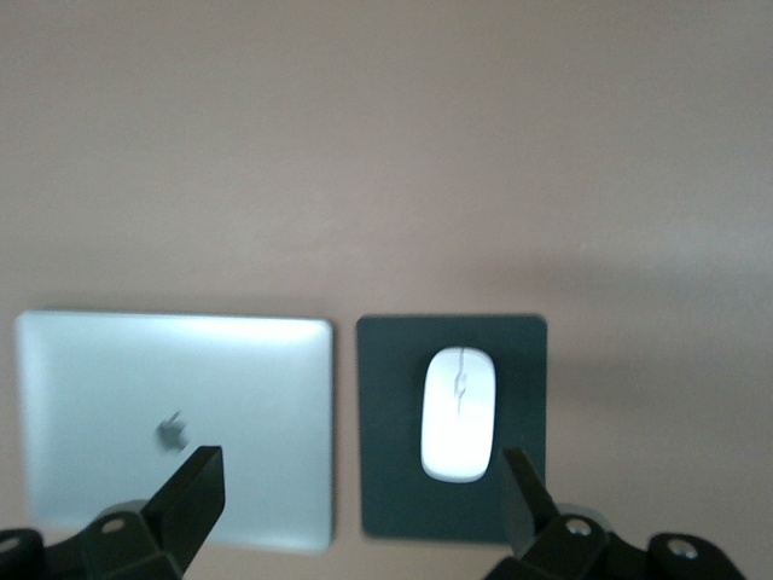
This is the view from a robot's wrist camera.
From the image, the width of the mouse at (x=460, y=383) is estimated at 6 centimeters.
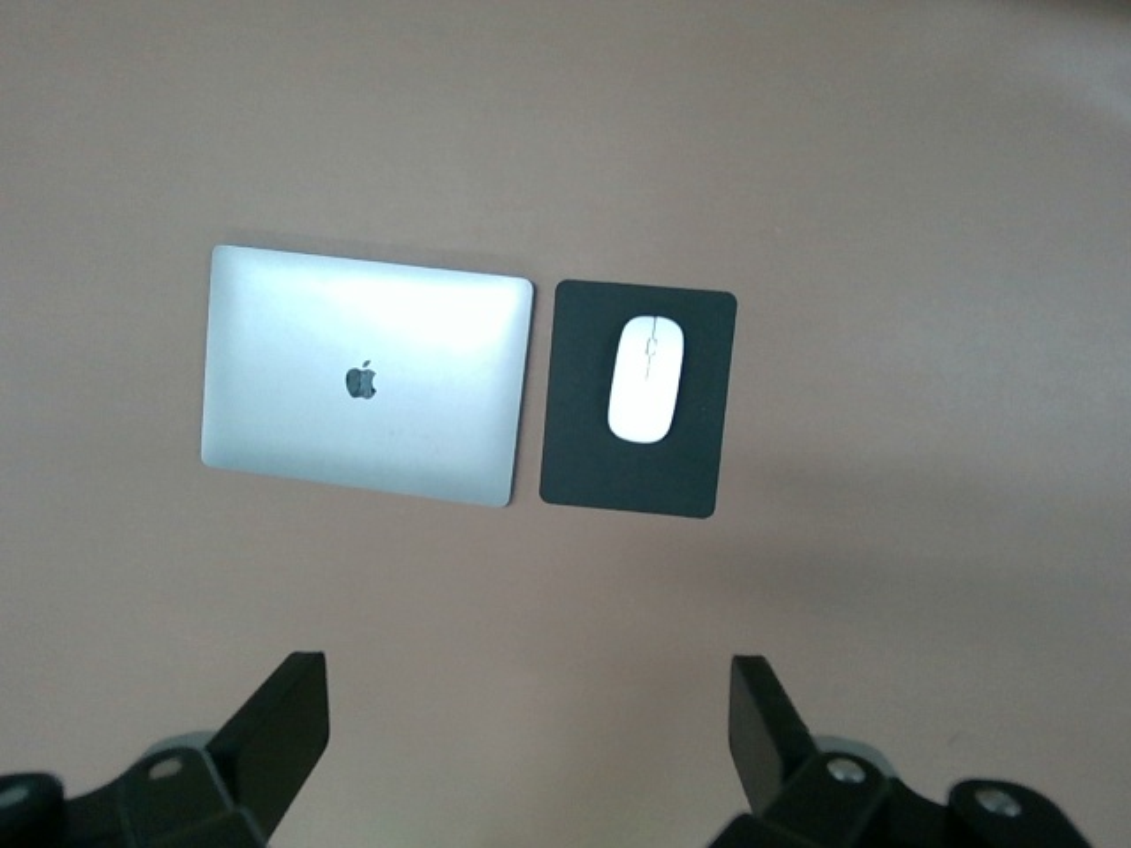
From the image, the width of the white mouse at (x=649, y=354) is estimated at 6 centimeters.
